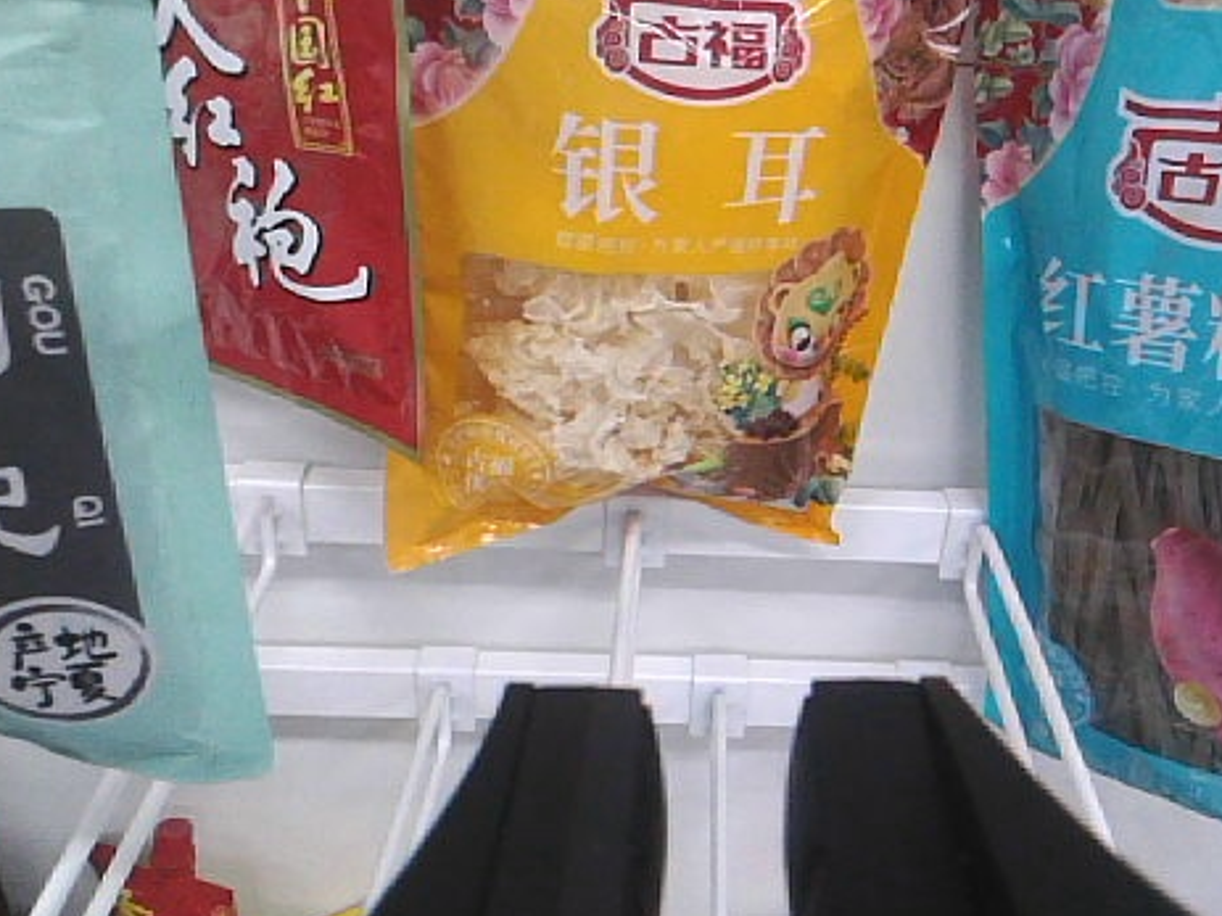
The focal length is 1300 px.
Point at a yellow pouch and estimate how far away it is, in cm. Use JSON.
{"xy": [669, 199], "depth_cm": 41.2}
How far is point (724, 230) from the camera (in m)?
0.424
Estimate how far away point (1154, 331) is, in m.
0.434
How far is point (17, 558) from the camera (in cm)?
23.0
